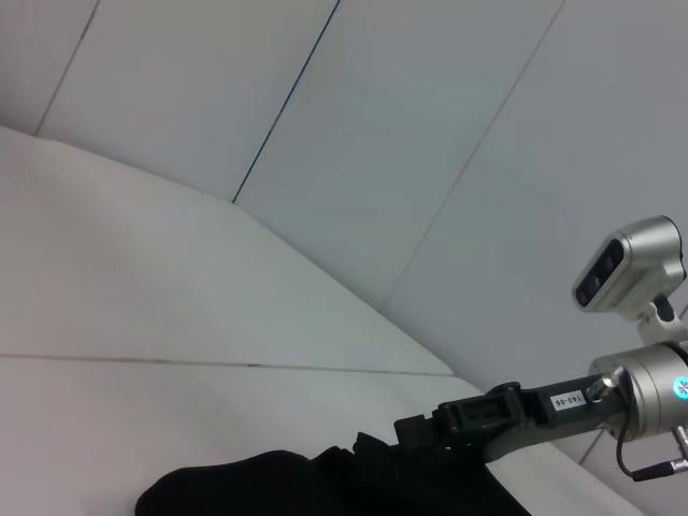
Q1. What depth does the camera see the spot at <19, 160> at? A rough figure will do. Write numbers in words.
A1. seventy-eight centimetres

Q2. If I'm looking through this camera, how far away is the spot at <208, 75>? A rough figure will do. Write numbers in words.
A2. one hundred seven centimetres

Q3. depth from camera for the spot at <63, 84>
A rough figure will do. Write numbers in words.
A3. ninety-four centimetres

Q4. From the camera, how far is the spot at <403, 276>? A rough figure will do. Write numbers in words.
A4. one hundred four centimetres

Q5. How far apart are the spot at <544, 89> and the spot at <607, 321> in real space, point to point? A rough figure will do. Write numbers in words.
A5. thirty-five centimetres

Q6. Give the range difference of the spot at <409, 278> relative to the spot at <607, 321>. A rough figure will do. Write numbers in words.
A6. sixteen centimetres

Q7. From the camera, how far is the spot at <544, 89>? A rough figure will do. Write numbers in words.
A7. ninety-six centimetres

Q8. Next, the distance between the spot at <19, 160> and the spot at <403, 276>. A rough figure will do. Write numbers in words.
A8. fifty-six centimetres

